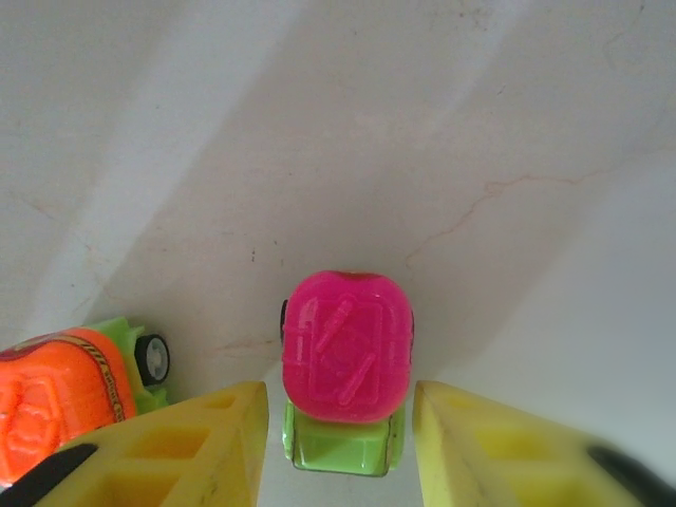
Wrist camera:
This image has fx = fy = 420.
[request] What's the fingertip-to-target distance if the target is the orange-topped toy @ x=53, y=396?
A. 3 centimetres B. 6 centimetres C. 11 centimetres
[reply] B
